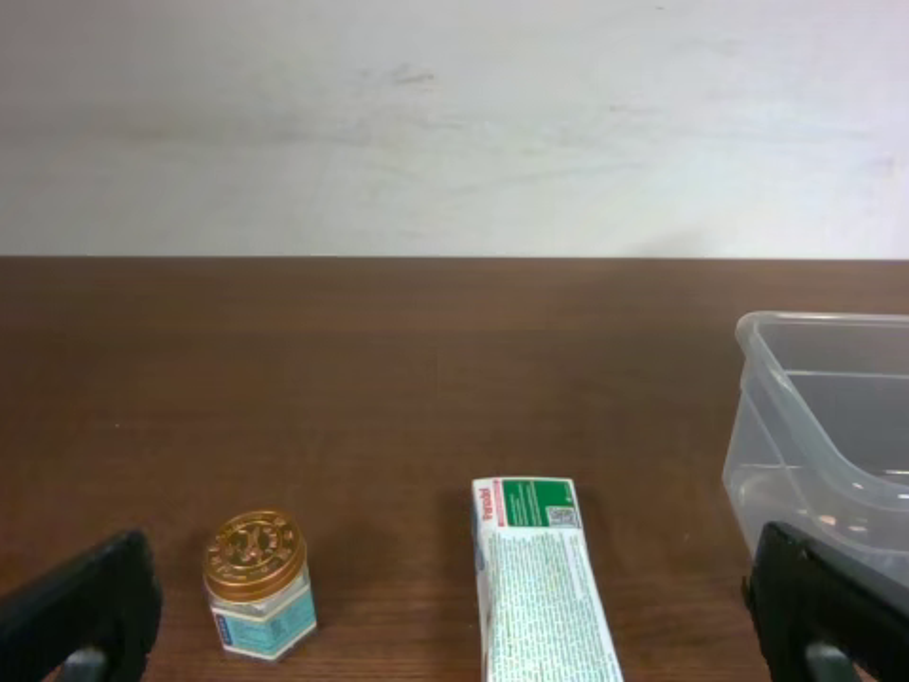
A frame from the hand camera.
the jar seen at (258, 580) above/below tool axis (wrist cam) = 115 mm down
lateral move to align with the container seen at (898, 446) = 247 mm right
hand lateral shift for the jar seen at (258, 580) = 77 mm left
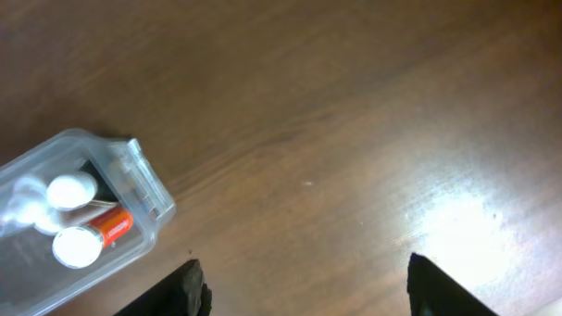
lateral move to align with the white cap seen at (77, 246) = 174 mm left
